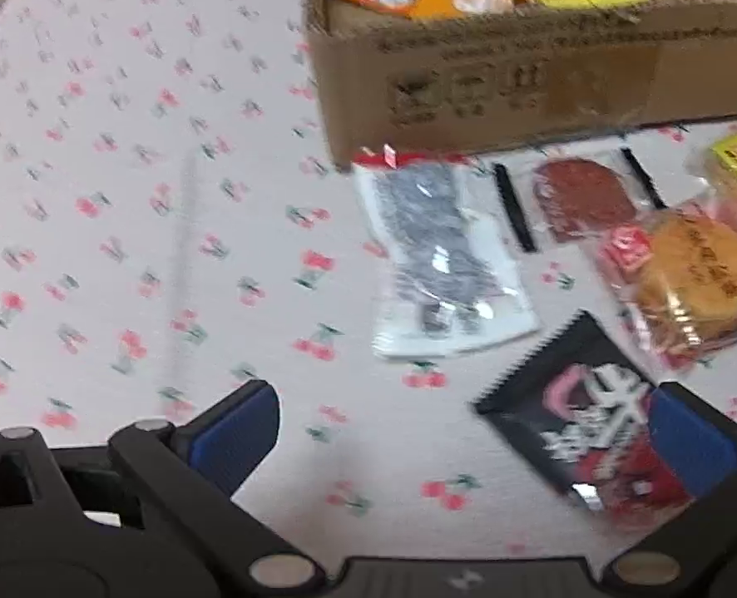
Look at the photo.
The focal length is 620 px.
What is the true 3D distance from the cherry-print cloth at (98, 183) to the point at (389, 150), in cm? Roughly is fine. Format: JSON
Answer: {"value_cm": 15}
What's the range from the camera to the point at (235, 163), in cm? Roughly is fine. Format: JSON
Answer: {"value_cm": 29}
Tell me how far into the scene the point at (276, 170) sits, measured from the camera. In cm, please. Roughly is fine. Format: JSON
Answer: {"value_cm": 29}
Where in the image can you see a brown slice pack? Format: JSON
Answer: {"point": [581, 200]}
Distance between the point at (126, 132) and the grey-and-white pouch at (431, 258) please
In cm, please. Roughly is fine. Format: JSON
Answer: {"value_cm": 19}
